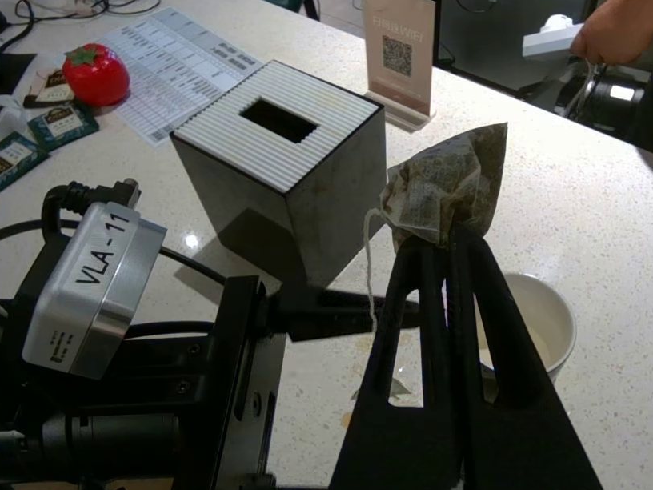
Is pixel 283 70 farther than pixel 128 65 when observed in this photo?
No

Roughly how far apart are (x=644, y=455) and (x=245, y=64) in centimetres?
70.9

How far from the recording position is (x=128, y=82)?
0.758 metres

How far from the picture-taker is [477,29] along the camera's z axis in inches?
65.07

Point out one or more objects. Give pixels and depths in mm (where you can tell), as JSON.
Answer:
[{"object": "cup", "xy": [562, 333], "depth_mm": 365}, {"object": "tea bag", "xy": [451, 186]}]

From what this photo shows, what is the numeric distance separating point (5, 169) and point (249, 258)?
0.359 m

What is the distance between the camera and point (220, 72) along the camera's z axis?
30.94 inches

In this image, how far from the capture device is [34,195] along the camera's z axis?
2.192ft

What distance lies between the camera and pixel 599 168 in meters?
0.569

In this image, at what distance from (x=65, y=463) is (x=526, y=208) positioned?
0.483 m

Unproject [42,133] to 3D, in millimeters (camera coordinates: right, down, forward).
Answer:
(-364, -144, 727)

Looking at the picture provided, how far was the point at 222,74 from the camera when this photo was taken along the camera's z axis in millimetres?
783

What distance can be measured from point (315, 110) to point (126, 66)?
0.480m

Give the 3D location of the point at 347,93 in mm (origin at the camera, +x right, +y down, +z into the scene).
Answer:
(20, -135, 465)

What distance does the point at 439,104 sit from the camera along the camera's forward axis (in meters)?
0.676

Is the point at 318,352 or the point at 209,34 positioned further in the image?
the point at 209,34

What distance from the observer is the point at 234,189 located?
455 mm

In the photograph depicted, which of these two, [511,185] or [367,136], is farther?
[511,185]
